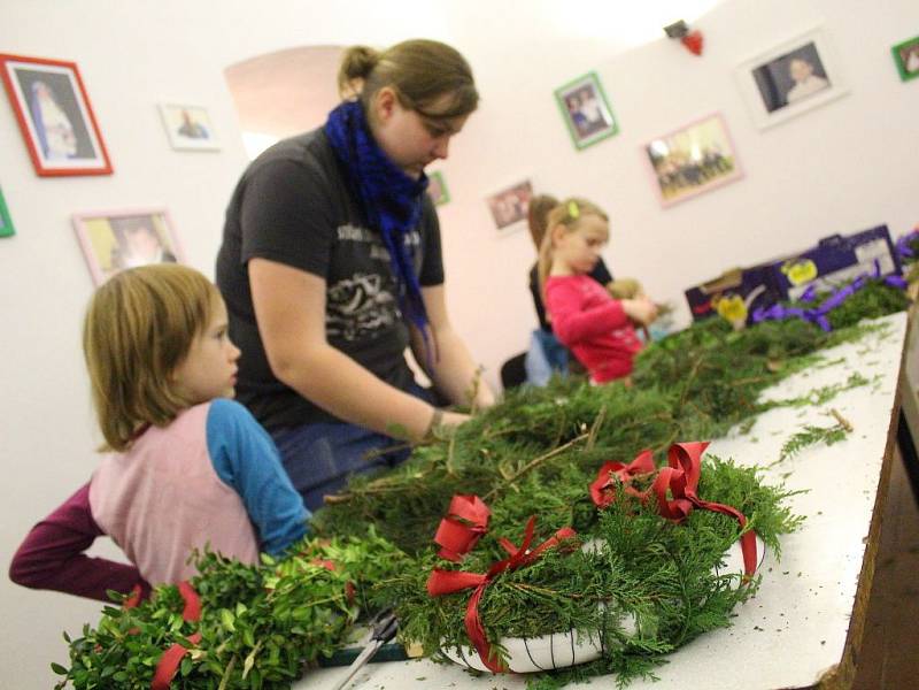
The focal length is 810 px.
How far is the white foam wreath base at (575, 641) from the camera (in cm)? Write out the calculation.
Opposite edges: (463, 667), (765, 557)
Real size ≈ 24.1 cm
Size in pixels = √((765 − 463)² + (667 − 557)²) = 321 px
Distance = focal length × real size ÷ size in pixels = 810 × 24.1 ÷ 321 = 60.8 cm
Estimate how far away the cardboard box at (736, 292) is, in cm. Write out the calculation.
Opposite edges: (689, 311), (781, 285)
Real size ≈ 27.6 cm
Size in pixels = √((781 − 689)² + (311 − 285)²) = 96 px
Distance = focal length × real size ÷ size in pixels = 810 × 27.6 ÷ 96 = 232.9 cm
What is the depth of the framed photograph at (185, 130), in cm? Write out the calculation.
Opposite edges: (158, 104), (221, 149)
Real size ≈ 28.1 cm
Size in pixels = √((221 − 158)² + (149 − 104)²) = 77 px
Distance = focal length × real size ÷ size in pixels = 810 × 28.1 ÷ 77 = 295.6 cm
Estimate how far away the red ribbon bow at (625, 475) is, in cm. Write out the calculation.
Opposite edges: (590, 497), (652, 452)
Real size ≈ 7.2 cm
Size in pixels = √((652 − 590)² + (497 − 452)²) = 77 px
Distance = focal length × real size ÷ size in pixels = 810 × 7.2 ÷ 77 = 75.7 cm
